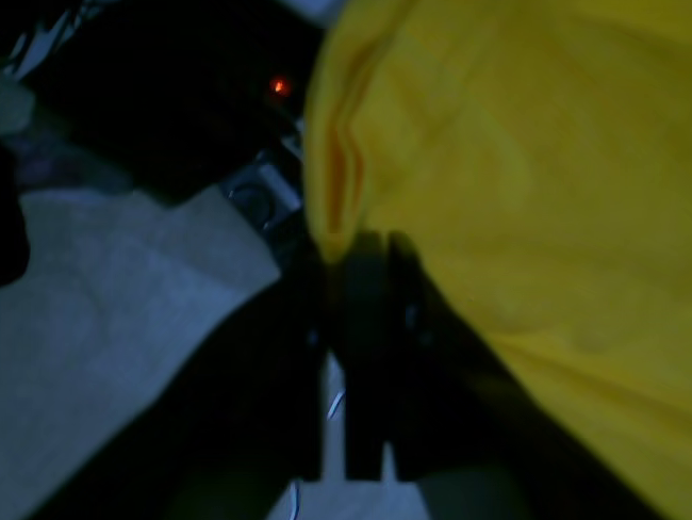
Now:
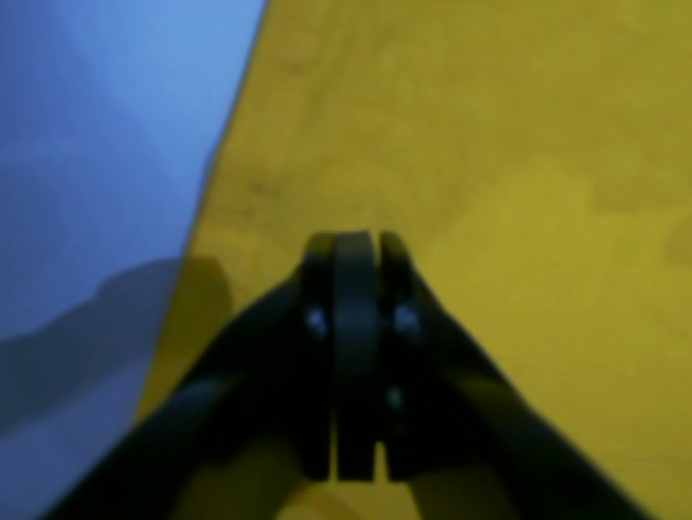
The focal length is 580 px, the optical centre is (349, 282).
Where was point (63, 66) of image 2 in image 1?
out of view
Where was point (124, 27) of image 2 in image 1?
out of view
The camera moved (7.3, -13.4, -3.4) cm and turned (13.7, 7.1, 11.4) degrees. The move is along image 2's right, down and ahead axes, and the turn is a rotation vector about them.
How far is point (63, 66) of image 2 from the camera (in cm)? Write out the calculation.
Match in image 1: out of view, so can't triangulate
Depth: about 17.9 cm
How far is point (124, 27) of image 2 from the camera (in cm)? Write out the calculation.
Match in image 1: out of view, so can't triangulate
Depth: about 18.0 cm
